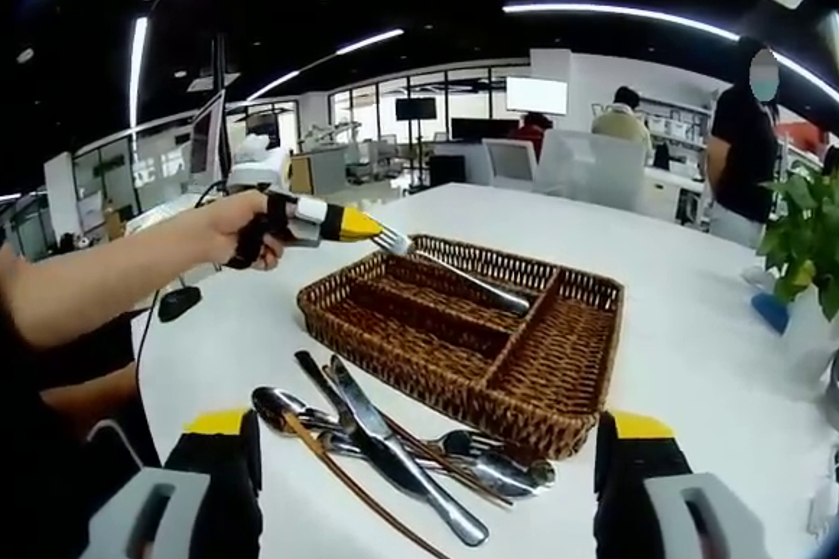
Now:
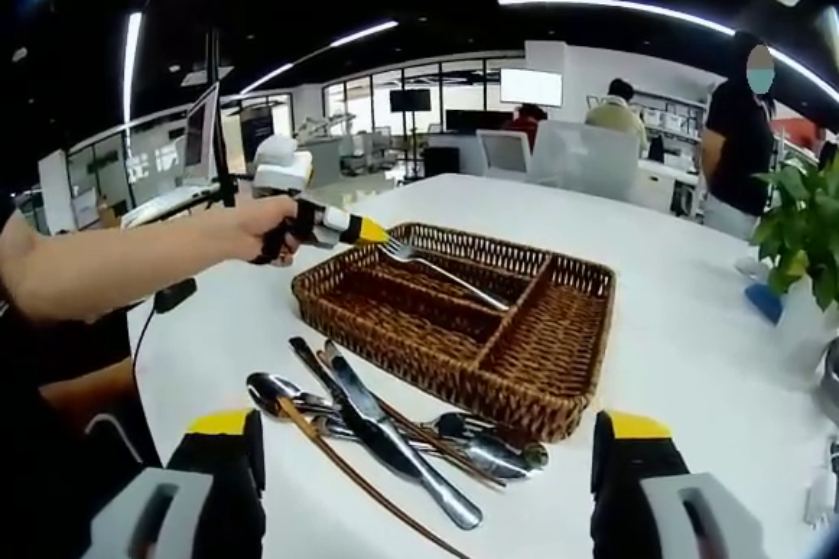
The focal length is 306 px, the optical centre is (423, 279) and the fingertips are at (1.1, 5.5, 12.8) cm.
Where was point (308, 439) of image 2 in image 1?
[314, 455]
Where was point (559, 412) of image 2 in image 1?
[567, 431]
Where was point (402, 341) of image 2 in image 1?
[409, 358]
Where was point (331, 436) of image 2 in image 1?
[336, 452]
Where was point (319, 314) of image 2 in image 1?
[325, 328]
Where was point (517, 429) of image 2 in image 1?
[524, 447]
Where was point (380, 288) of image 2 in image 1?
[387, 302]
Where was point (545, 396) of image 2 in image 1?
[552, 415]
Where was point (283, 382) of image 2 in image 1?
[289, 397]
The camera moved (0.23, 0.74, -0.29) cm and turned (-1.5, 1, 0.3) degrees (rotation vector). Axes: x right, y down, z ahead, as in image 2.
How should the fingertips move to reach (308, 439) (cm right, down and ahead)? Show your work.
In image 1: (314, 455)
Lens distortion: too large to triangulate
Depth by eye ≈ 22.3 cm
Right of the camera ≈ -9.9 cm
Down from the camera ≈ 13.8 cm
Offset = (right, down, depth) - fingertips = (-9.9, 13.8, 22.3) - (1.1, 5.5, 12.8) = (-11.0, 8.3, 9.5) cm
Would the fingertips close on that exact spot? no
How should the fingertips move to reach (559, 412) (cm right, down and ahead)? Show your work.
In image 1: (567, 431)
Lens distortion: too large to triangulate
Depth by eye ≈ 19.3 cm
Right of the camera ≈ 10.0 cm
Down from the camera ≈ 9.7 cm
Offset = (right, down, depth) - fingertips = (10.0, 9.7, 19.3) - (1.1, 5.5, 12.8) = (8.9, 4.2, 6.5) cm
Would the fingertips close on that exact spot? no
